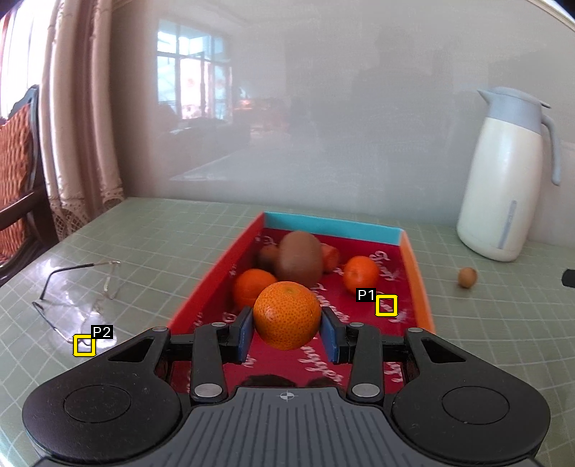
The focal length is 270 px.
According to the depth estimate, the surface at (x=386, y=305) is 253 mm from the camera.
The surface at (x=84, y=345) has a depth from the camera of 185 mm.
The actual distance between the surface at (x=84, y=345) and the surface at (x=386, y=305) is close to 298 mm.
